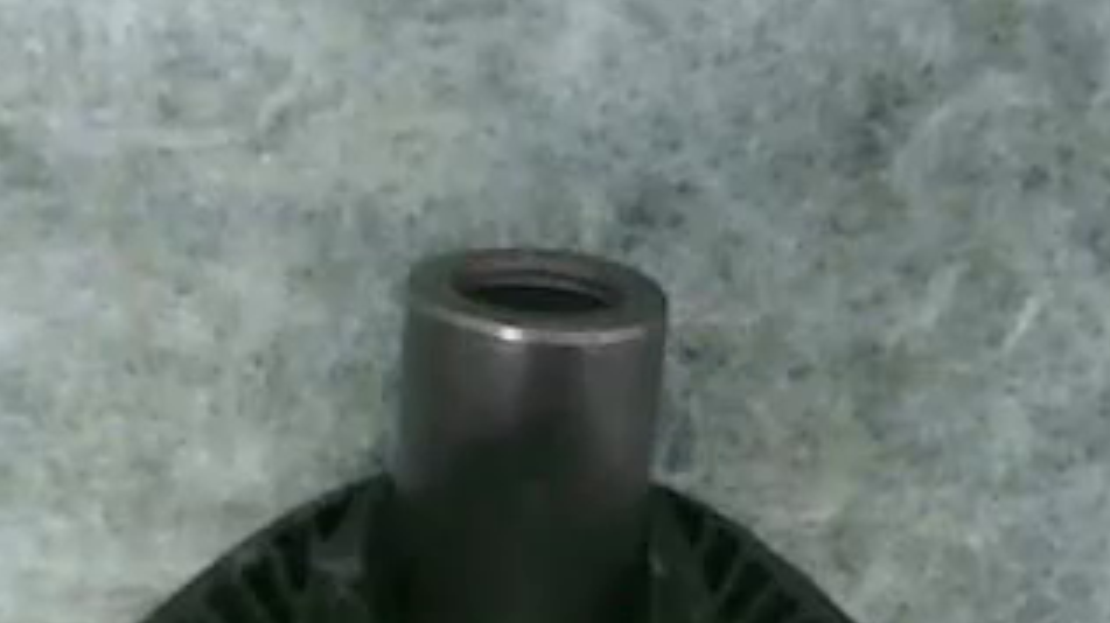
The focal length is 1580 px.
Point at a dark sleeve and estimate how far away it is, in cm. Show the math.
Pixel: (530, 449)
Endpoints: (391, 507), (646, 524)
Size in the image = √((646 - 391)² + (524 - 507)²) = 256 px
Physical size ≈ 2.0 cm
Depth = focal length · physical size / size in the image = 1580 · 2.0 / 256 = 12.3 cm
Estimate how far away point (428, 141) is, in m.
0.130
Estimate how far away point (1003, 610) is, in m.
0.142
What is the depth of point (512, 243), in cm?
13.4
